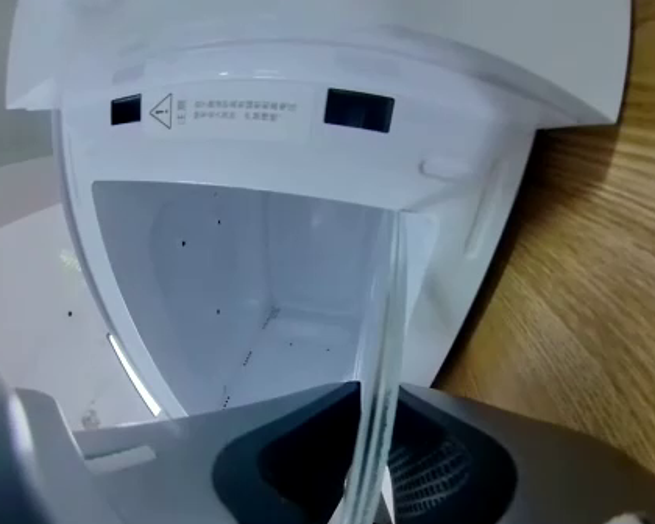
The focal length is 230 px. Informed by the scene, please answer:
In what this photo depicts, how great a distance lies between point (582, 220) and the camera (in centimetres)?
5.0

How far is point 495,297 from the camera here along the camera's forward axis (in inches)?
3.87

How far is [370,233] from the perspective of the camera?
36.0cm

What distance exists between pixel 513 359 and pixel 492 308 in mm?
30

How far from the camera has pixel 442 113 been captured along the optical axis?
6.3cm

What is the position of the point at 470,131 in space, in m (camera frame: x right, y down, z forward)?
(0.045, -0.044, 0.063)

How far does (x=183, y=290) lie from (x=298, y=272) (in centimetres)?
21.5

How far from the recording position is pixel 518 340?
0.249 feet

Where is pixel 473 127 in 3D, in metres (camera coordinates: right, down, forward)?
(0.046, -0.046, 0.062)

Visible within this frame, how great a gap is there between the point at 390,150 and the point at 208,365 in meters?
0.28

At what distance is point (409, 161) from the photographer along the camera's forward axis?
0.241 ft

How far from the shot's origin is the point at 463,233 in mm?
80

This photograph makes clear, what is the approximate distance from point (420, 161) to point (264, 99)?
0.189 ft

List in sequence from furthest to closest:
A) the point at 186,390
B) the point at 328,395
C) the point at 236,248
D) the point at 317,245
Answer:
the point at 317,245, the point at 236,248, the point at 186,390, the point at 328,395

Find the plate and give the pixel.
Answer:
(385,328)

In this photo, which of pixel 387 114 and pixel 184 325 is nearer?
pixel 387 114

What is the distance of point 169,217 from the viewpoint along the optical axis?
0.652 feet

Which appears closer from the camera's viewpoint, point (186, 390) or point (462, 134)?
point (462, 134)
